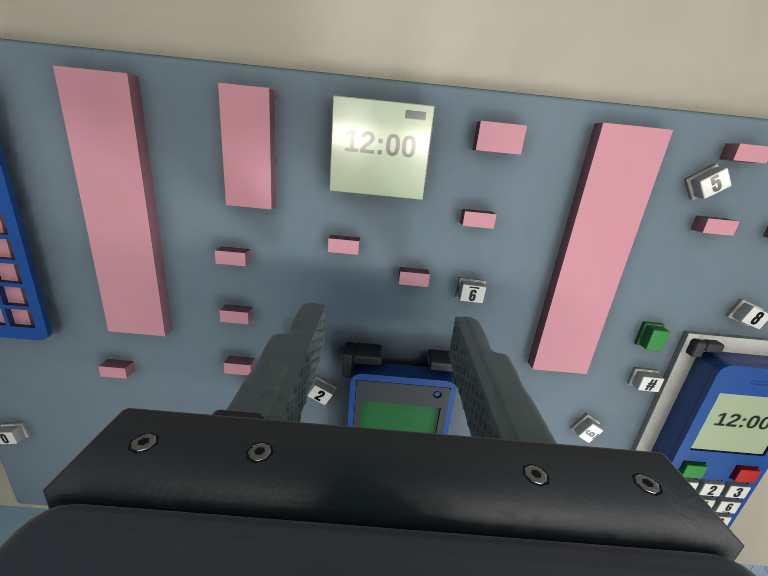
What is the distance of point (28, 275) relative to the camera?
19.1 cm

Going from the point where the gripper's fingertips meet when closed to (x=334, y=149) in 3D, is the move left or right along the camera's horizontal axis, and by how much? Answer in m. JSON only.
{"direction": "left", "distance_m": 0.024}

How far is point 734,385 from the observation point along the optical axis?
0.650 feet

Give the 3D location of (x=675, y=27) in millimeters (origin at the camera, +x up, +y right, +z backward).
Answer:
(116, 130, -163)

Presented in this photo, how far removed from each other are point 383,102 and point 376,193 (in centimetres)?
3.8

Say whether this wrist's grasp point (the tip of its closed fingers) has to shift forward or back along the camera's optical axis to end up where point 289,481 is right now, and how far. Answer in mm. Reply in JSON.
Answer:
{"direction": "back", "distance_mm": 102}

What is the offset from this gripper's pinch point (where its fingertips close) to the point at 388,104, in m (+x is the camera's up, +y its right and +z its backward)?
(0.097, 0.000, 0.006)

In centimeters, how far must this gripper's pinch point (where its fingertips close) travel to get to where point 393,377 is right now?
4.6

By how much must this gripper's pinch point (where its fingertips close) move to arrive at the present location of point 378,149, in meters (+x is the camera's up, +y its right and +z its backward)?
(0.081, -0.005, -0.001)

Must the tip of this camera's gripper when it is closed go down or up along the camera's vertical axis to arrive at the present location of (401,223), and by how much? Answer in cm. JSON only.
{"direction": "up", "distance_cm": 5.2}

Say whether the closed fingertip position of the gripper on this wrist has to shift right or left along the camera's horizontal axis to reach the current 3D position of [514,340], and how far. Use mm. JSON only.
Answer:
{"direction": "right", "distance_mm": 74}

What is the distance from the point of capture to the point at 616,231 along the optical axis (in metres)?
0.181

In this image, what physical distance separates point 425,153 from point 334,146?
0.041 metres

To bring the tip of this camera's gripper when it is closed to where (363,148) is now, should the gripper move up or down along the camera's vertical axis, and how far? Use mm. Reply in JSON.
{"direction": "up", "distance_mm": 81}

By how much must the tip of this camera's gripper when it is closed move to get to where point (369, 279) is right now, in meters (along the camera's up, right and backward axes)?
(0.023, -0.010, -0.038)

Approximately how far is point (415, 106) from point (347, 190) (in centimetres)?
4.7

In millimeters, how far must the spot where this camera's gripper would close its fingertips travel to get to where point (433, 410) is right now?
74

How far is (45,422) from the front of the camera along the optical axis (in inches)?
9.50

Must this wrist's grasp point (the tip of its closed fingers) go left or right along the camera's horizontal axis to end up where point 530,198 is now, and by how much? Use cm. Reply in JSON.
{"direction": "right", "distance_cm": 7.1}

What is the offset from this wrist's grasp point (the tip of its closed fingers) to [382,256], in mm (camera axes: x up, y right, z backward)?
(35, -3, -33)
